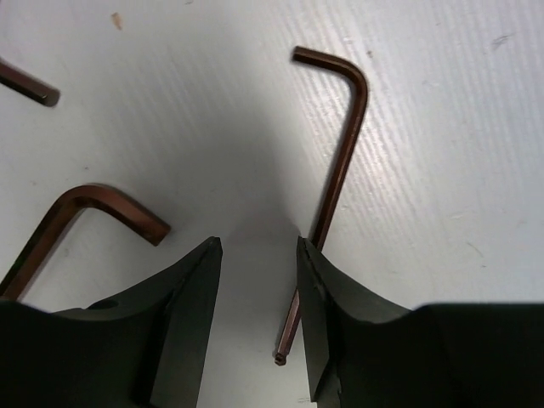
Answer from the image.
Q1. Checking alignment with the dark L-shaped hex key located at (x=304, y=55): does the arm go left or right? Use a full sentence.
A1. Measured against the claw, the dark L-shaped hex key located at (x=304, y=55) lies right.

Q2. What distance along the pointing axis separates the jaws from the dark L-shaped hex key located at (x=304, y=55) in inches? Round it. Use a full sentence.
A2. Along the gripper's pointing direction, the dark L-shaped hex key located at (x=304, y=55) lies ahead of the fingertips by 2 inches.

